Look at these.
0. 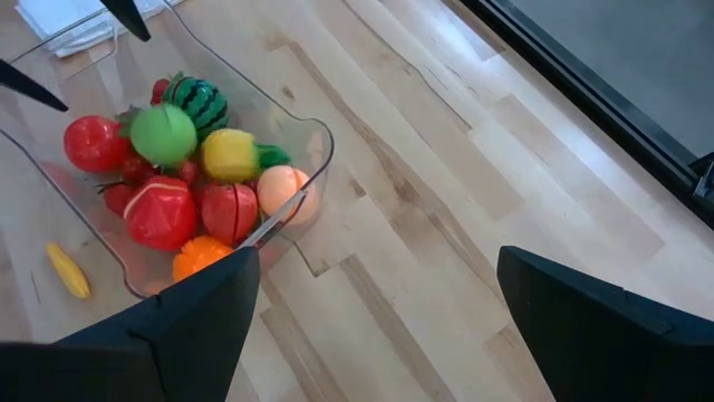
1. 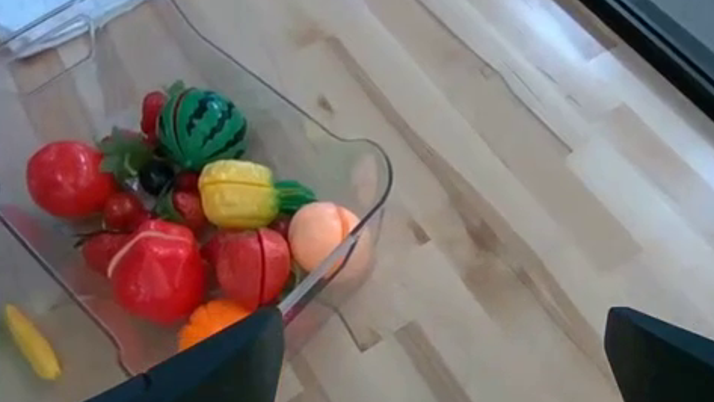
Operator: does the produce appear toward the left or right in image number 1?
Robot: left
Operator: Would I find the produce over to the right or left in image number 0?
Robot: left
